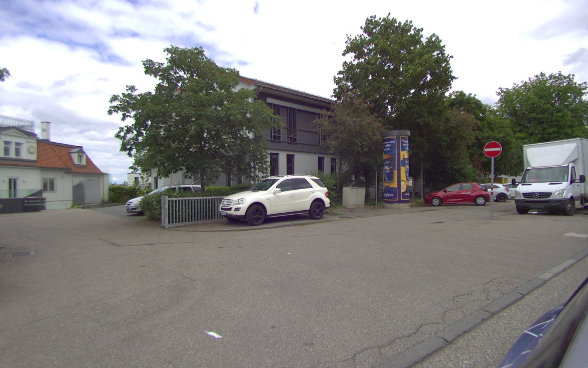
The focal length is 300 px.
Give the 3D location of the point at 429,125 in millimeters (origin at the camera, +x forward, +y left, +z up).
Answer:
(19714, -9026, 3412)

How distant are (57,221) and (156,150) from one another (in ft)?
20.4

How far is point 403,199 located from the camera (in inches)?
648

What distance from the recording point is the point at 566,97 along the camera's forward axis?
4474 centimetres

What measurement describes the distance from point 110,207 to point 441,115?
24.2m

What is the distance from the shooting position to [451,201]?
2006cm

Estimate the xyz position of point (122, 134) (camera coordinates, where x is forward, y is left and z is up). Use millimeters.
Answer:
(11626, 6428, 1705)

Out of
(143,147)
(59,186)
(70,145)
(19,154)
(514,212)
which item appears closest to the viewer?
(143,147)

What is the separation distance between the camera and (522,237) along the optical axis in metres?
7.93

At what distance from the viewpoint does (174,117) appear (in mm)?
12474

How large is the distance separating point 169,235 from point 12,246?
391 centimetres

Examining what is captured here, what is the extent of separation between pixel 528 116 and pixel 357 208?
46547mm

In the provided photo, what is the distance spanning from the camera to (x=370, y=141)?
1630cm

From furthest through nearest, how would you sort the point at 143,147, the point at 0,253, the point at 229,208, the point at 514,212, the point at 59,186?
the point at 59,186 → the point at 514,212 → the point at 143,147 → the point at 229,208 → the point at 0,253

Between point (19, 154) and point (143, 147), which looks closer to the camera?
point (143, 147)

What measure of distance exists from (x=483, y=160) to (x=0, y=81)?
40.1m

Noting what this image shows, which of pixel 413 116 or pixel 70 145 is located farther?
pixel 70 145

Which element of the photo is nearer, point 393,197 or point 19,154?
point 393,197

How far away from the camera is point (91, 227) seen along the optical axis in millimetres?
11745

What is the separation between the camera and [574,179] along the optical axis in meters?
13.2

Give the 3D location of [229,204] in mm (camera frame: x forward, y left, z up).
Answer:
(10904, 2173, -819)

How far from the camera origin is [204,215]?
13425 millimetres

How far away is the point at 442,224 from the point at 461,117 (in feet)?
52.7
